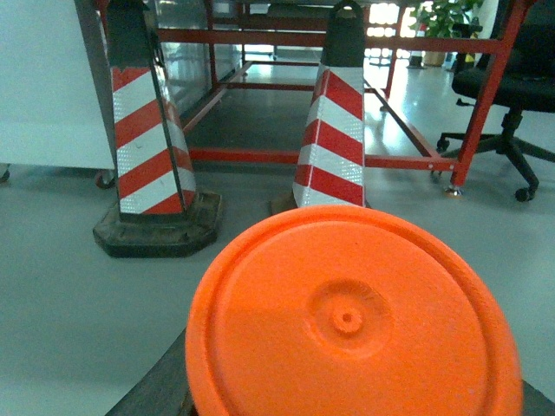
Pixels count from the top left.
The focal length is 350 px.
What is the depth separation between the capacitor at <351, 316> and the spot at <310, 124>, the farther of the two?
approximately 37.2 inches
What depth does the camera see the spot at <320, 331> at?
approximately 2.7 inches
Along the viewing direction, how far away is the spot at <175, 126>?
approximately 39.2 inches
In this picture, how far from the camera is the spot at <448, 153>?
approximately 60.4 inches
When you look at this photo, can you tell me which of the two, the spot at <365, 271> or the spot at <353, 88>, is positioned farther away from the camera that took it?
the spot at <353, 88>
